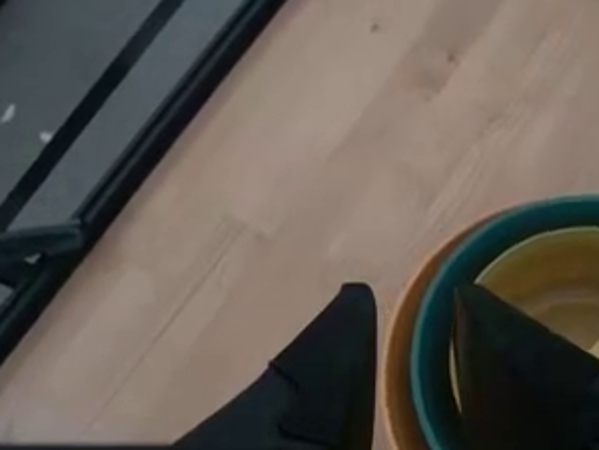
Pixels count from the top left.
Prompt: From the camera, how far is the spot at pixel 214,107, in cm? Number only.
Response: 53.2

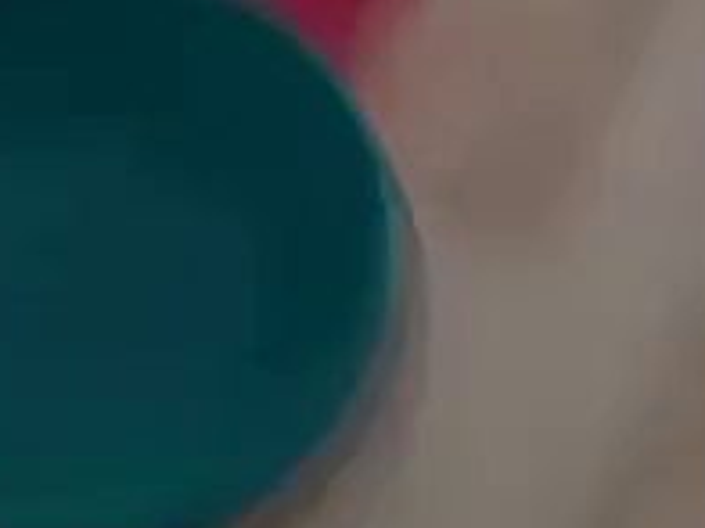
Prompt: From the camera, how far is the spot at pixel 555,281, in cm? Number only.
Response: 39.4

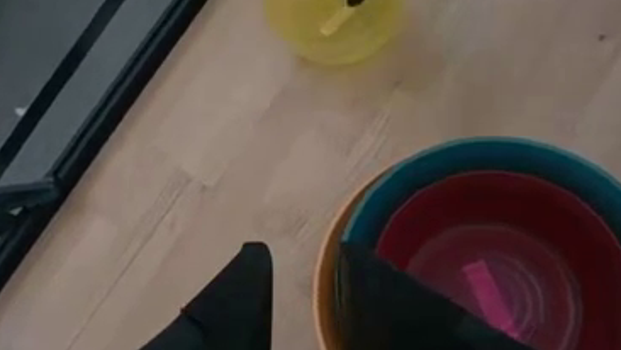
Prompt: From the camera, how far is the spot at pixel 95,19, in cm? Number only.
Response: 166.7

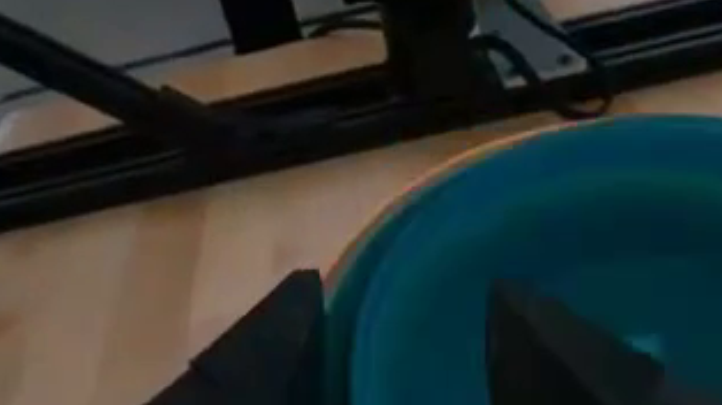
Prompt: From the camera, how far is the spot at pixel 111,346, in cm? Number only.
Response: 37.3

